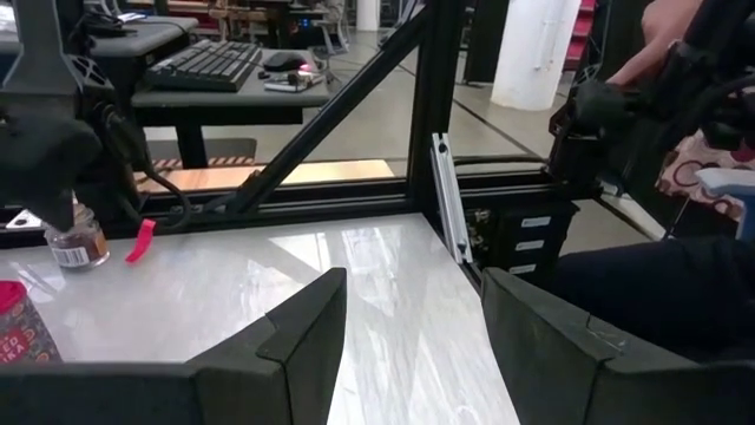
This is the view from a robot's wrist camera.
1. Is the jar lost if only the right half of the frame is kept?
Yes.
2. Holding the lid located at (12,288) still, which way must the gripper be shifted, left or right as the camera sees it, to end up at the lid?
Left.
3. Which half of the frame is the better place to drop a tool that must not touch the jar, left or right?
Right.
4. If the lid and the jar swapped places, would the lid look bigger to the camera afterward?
No.
